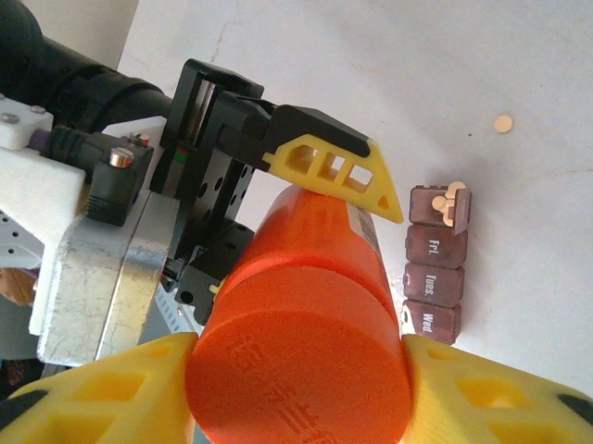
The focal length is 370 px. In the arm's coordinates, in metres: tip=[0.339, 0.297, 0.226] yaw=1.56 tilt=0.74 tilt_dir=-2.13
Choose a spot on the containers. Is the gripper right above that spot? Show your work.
Containers: at (435, 268)
Going straight down, the gripper lands at: (299, 351)
Offset right in the image ~ -0.023 m (measured in the arm's xy plane; from this camera angle, the point appears right of the landing spot)
Offset up in the image ~ -0.016 m (measured in the arm's xy plane; from this camera angle, the point appears above the landing spot)
Image right, in the arm's axes = (cos(yaw), sin(yaw)) = (cos(1.56), sin(1.56)) = (0.011, 1.000)
Image up, in the arm's axes = (-sin(yaw), cos(yaw)) = (-1.000, 0.011)
Move = offset right * image right + offset up * image up = -0.023 * (0.011, 1.000) + (-0.016) * (-1.000, 0.011) = (0.016, -0.023) m
Goal = tip + move = (0.339, 0.297) + (0.016, -0.023) = (0.355, 0.274) m
Length of the move = sqrt(0.016**2 + (-0.023)**2) = 0.028 m
Lined up (within 0.02 m)? 0.028 >= 0.02, so no
